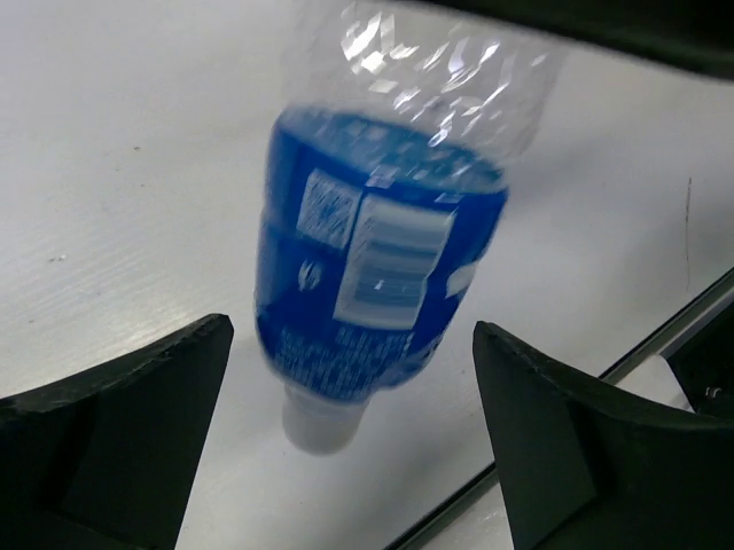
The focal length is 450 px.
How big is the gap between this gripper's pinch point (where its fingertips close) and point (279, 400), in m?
0.133

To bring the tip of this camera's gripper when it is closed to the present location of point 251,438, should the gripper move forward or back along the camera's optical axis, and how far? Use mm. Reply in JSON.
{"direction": "forward", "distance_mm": 106}

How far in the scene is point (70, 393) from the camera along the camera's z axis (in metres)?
0.082

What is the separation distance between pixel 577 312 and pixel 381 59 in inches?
9.05

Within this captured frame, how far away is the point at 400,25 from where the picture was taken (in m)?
0.321

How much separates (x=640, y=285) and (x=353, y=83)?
26.6cm

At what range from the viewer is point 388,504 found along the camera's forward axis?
0.271 m

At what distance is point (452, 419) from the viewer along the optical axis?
0.290 m

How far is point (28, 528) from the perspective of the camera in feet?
0.222

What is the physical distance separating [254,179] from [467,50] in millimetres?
189

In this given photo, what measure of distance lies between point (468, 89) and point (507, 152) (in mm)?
55

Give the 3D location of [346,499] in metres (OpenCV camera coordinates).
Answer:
(-0.012, 0.130, 0.265)

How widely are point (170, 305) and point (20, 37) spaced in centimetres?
17.2

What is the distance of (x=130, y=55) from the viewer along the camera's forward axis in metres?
0.266

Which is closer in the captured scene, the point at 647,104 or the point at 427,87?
the point at 427,87

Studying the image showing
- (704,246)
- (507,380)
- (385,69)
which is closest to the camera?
(507,380)

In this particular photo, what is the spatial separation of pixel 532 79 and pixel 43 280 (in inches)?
14.06

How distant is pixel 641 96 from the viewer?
37.9 cm

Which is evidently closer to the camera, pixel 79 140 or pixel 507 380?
pixel 507 380

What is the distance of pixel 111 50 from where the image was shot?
0.865 ft

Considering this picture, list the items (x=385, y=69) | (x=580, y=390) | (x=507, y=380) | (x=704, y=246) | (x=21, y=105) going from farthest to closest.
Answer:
(x=704, y=246)
(x=385, y=69)
(x=21, y=105)
(x=507, y=380)
(x=580, y=390)

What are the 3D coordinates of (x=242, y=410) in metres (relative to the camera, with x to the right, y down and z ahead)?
(-0.071, 0.075, 0.256)

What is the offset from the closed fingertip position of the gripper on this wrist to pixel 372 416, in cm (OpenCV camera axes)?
(0.9, 6.8, 12.7)

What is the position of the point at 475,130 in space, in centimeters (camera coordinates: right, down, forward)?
(7.9, -10.9, 32.7)

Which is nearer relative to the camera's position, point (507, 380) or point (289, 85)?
point (507, 380)

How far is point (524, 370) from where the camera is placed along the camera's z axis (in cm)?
10.0

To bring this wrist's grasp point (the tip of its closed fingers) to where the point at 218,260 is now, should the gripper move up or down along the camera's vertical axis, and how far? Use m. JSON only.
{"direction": "up", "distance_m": 0.028}
